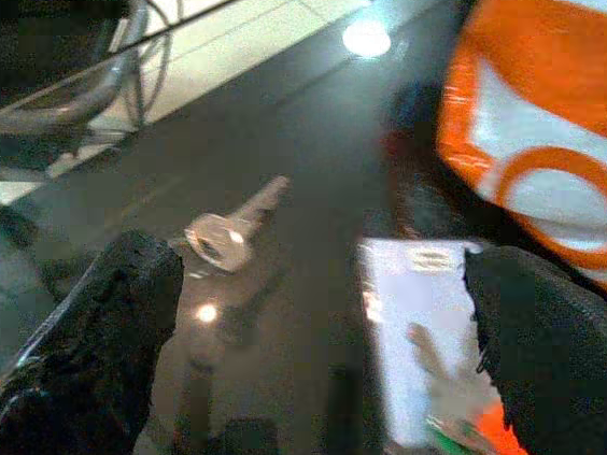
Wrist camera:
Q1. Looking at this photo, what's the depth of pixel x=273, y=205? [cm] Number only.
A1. 20.4

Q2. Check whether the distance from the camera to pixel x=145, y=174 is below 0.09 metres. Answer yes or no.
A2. No

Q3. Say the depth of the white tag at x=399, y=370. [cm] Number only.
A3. 17.0

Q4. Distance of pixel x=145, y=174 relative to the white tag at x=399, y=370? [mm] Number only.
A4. 143

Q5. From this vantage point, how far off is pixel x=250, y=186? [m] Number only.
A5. 0.208

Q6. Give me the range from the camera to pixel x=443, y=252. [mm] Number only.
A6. 194

